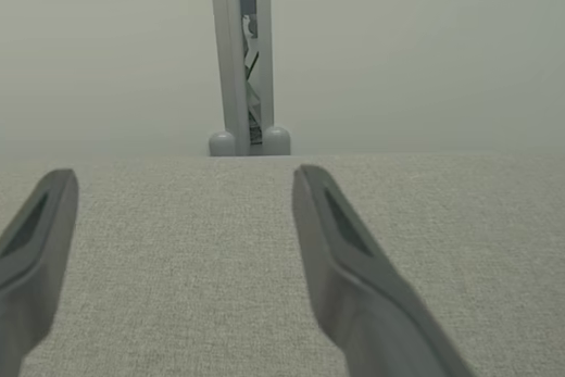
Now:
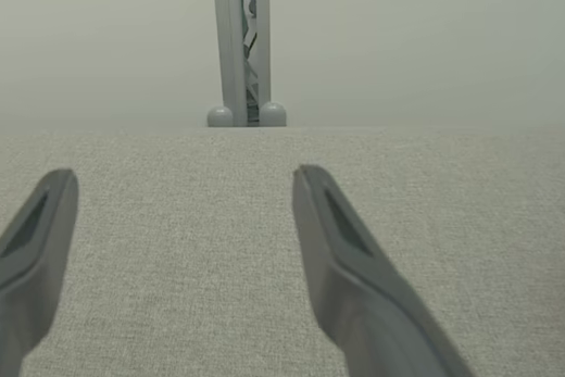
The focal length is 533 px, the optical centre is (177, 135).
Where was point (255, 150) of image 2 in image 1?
[261, 182]
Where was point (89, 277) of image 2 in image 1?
[85, 331]
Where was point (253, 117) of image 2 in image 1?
[256, 140]
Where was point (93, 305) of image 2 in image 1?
[90, 365]
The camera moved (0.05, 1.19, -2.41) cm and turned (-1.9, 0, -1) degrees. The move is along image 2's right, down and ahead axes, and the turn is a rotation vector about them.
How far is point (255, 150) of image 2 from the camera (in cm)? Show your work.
Match in image 1: (261, 182)
Lens distortion: small
Without the rotation = (261, 182) rotated by (1.9, 0, 1) degrees = (260, 166)
Shift in y = 166 - 150 = 16 px
Pixels from centre = 166 - 135 = 31 px
Depth = (focal length · move down - pixels from centre · move ahead) / shift = (533 · 1.19 - 31 · (-2.41)) / 16 = (634.27 - (-74.71)) / 16 = 708.98 / 16 = 44.3 cm
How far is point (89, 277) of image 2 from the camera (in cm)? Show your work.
Match in image 1: (85, 331)
Lens distortion: small
Without the rotation = (85, 331) rotated by (1.9, 0, 1) degrees = (83, 310)
Shift in y = 310 - 277 = 33 px
Pixels from centre = 310 - 135 = 175 px
Depth = (focal length · move down - pixels from centre · move ahead) / shift = (533 · 1.19 - 175 · (-2.41)) / 33 = (634.27 - (-421.75)) / 33 = 1056.02 / 33 = 32.0 cm
